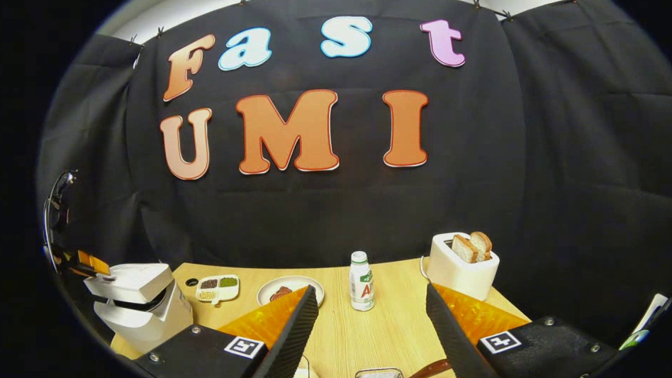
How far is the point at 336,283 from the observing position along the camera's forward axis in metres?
0.688

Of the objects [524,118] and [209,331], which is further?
[524,118]

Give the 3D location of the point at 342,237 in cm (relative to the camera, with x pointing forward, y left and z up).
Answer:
(85.2, -2.1, -21.3)

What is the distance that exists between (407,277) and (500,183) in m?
0.594

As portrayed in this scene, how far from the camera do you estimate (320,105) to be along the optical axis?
2.427 feet

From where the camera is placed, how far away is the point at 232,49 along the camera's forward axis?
27.46 inches

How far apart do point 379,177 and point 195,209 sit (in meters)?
0.800

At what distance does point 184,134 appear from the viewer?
0.777 metres

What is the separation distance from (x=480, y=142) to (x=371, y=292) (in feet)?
2.439

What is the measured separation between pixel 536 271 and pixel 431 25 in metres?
1.260

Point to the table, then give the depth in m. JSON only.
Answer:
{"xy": [365, 340], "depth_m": 0.409}

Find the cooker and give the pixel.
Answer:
(138, 301)

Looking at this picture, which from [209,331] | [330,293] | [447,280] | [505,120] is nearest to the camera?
[209,331]

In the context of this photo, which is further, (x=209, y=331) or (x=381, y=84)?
(x=381, y=84)

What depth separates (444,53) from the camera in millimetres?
669

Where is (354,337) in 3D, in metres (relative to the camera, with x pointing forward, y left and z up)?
(0.422, -0.030, -0.397)

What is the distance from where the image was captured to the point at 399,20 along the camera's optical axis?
64.7 cm

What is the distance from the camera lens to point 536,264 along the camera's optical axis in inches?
23.67

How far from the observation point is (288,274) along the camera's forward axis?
0.762 metres
